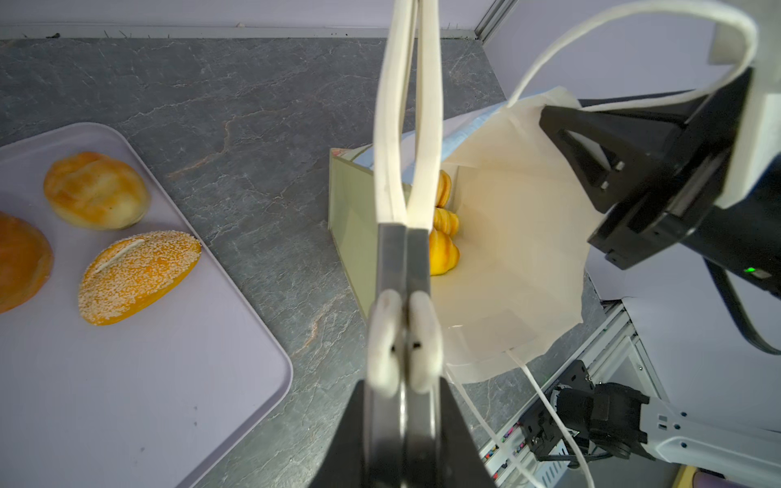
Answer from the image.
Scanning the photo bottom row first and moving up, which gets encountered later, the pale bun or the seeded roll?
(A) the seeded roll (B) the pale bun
B
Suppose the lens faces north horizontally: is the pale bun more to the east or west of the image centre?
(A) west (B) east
A
